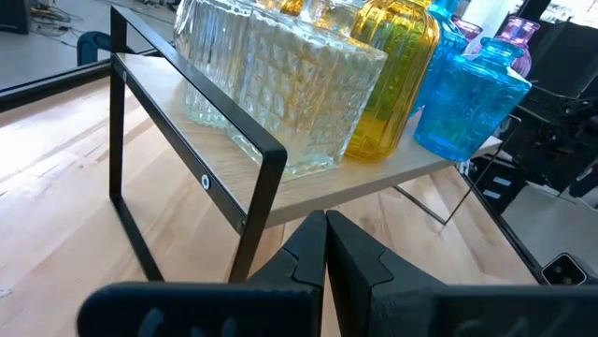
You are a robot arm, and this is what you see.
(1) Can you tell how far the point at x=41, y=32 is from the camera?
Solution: ~108.7 inches
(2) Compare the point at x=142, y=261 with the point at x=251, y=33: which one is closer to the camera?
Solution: the point at x=251, y=33
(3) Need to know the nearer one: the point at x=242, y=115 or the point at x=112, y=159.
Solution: the point at x=242, y=115
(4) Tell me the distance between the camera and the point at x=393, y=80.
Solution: ~7.0 inches
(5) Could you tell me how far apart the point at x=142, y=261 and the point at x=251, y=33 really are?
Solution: ~8.4 inches
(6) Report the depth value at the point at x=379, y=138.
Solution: ~7.6 inches
